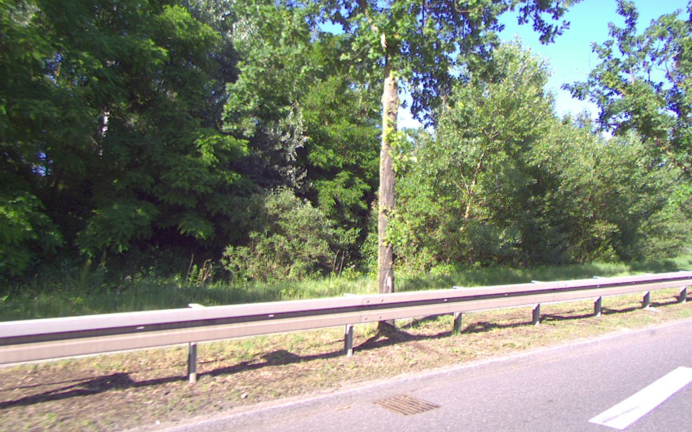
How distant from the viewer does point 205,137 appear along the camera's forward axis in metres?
12.3

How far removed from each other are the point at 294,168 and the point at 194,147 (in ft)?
13.7

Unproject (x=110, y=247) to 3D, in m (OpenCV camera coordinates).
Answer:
(-6.02, 0.76, 12.79)

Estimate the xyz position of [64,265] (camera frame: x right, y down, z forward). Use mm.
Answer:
(-7188, 1208, 12681)

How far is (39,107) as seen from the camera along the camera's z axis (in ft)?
30.4

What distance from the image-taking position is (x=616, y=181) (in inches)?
935

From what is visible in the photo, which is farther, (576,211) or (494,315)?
(576,211)

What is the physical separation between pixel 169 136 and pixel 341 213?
22.6ft

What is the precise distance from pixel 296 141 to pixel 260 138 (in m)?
1.39

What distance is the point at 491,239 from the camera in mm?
17990

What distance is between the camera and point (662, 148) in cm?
1677

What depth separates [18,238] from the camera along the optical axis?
1065 cm

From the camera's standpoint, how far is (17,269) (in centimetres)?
1072

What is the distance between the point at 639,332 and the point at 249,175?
32.9 ft

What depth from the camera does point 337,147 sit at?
61.5ft

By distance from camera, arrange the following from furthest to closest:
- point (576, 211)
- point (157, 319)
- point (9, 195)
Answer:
point (576, 211) > point (9, 195) > point (157, 319)

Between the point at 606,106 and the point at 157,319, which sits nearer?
the point at 157,319

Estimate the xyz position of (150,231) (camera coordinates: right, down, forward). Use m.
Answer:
(-5.14, 0.41, 13.31)

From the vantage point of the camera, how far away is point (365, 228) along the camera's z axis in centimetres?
2052

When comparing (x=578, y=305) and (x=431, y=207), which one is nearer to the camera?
(x=578, y=305)

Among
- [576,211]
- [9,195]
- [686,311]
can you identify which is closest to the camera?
[686,311]

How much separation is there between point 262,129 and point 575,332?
10.8m

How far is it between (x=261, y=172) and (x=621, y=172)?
49.7 feet
